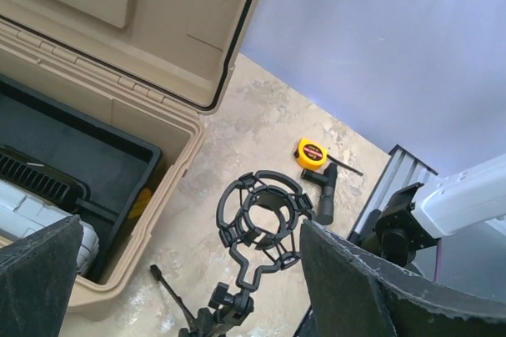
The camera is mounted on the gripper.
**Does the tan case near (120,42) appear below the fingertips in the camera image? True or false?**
false

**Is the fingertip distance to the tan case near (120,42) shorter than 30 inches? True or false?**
true

